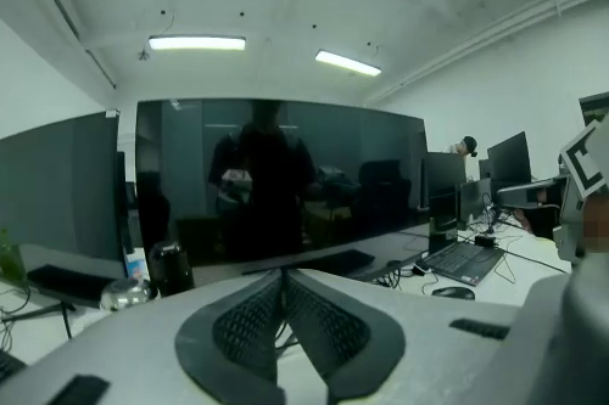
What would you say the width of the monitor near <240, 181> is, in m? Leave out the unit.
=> 0.26
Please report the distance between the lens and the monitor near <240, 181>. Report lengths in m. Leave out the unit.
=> 0.28
